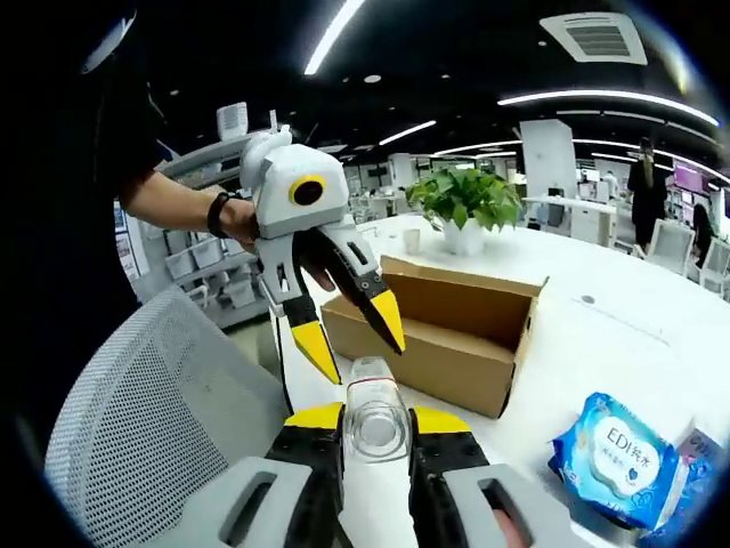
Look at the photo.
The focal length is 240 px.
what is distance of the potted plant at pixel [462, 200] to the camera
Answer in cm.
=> around 64.2 centimetres
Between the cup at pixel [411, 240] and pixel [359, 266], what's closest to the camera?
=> pixel [359, 266]
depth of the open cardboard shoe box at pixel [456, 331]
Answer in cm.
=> around 39.9 centimetres
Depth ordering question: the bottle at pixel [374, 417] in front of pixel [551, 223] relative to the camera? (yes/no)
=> yes
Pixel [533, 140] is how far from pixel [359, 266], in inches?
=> around 240.1 inches
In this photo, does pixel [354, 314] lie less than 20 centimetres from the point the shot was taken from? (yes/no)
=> no
